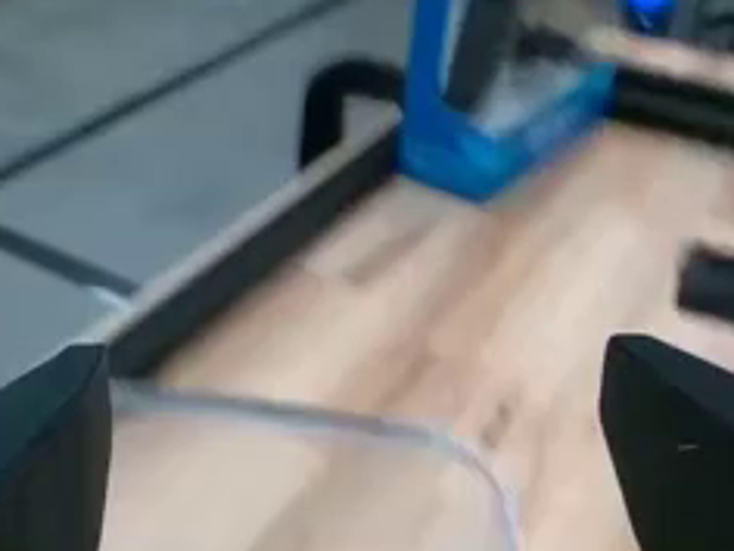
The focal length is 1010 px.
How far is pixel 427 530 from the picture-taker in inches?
16.08

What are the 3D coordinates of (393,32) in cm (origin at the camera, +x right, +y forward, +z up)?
(7.5, 309.5, 75.0)

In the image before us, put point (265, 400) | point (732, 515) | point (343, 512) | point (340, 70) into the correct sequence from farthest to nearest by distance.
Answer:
point (340, 70), point (265, 400), point (343, 512), point (732, 515)

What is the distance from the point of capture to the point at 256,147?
2.39 metres

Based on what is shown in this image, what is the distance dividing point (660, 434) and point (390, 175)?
558 millimetres

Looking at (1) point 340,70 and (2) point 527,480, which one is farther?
(1) point 340,70

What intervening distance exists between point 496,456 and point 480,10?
0.26 m

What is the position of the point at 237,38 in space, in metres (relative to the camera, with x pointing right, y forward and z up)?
(-0.391, 2.962, 0.709)

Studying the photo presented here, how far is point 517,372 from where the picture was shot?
1.631 feet

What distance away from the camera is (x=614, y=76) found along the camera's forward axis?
28.71 inches

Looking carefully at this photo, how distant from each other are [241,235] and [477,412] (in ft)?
0.53

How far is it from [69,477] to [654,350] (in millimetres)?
58

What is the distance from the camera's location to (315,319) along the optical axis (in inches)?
20.28

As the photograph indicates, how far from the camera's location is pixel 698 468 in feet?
0.30

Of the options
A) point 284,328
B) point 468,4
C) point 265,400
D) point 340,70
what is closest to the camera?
point 265,400

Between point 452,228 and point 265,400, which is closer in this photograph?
point 265,400

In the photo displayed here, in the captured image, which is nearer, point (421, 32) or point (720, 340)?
point (720, 340)

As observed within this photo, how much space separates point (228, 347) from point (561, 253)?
20.8 centimetres

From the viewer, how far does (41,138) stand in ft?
7.71

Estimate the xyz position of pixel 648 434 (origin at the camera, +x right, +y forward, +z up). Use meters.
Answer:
(0.026, 0.100, -0.015)

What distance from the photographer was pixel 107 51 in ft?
9.27

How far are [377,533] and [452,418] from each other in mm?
79

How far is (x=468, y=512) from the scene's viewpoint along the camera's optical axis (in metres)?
0.42
